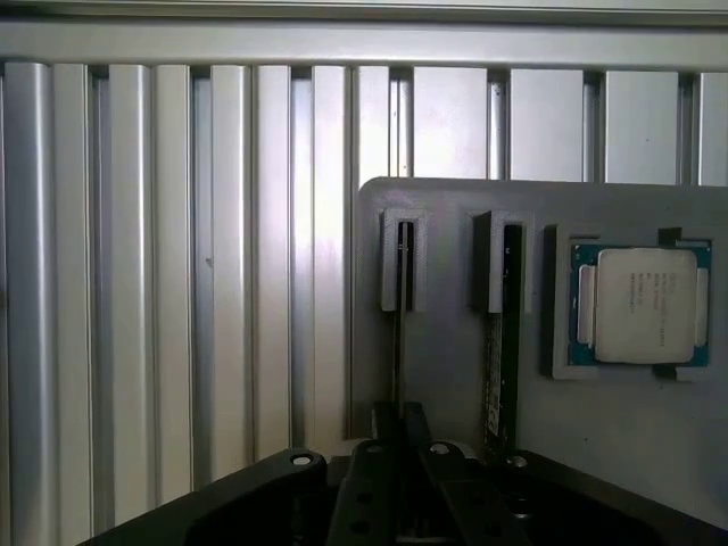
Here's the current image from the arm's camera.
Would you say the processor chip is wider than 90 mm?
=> No
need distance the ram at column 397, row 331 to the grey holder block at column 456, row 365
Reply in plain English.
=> distance from the ram to the grey holder block is roughly 29 mm
